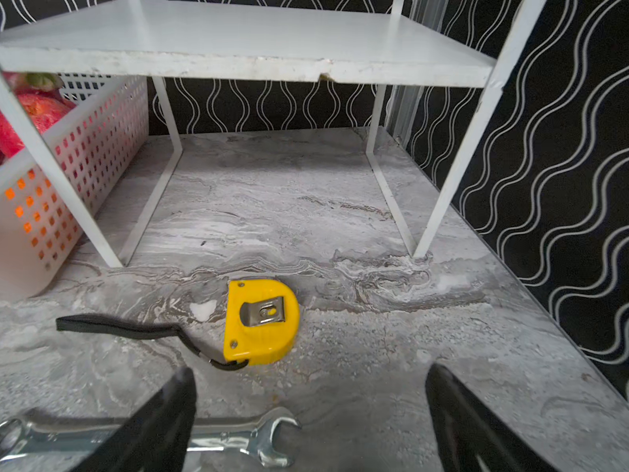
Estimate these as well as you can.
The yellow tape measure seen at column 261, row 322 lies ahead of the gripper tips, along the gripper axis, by 8.0 centimeters.
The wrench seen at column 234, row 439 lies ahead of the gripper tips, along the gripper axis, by 2.9 centimeters.
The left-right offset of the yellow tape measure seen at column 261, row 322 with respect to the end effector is 3.4 centimeters to the left.
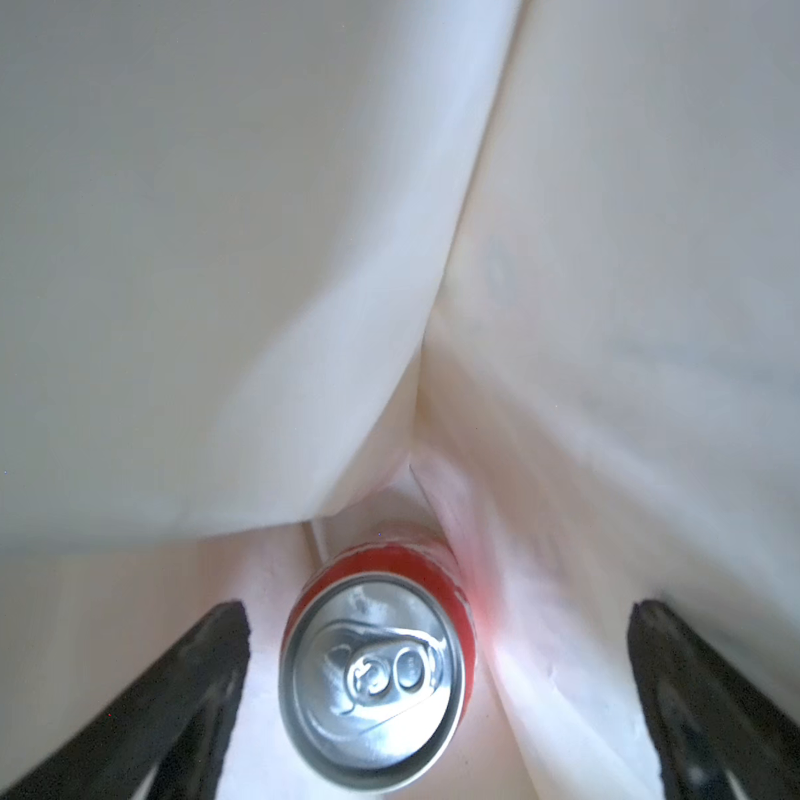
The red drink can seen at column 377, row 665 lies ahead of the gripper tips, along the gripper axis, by 2.0 centimeters.
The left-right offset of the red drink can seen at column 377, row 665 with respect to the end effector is 1.8 centimeters to the left.
